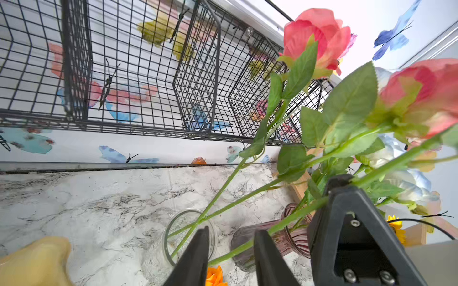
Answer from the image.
in my own camera frame should I move up or down so I'm pointing straight at the purple vase
down
How big is the sideways gap from the hand to the purple vase, and which way in millimeters?
right 109 millimetres
What's the approach-axis offset to the purple vase from the fingertips in millimeters?
around 127 millimetres
